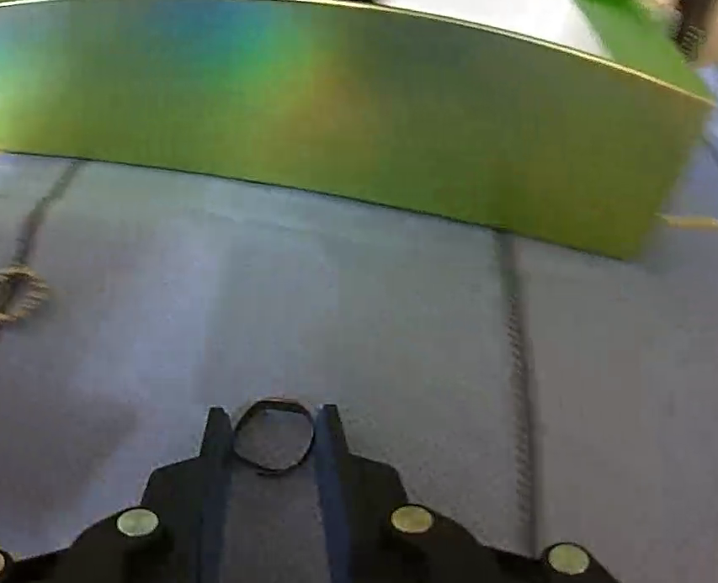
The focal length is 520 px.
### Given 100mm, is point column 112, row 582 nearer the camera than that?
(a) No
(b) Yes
(b) Yes

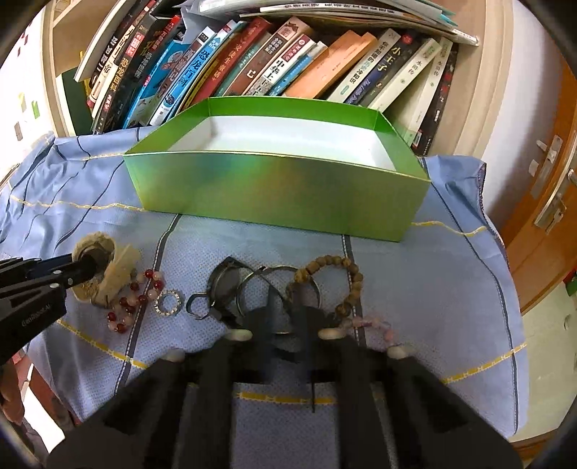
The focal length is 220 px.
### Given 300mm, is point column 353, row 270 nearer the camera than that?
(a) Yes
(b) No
(a) Yes

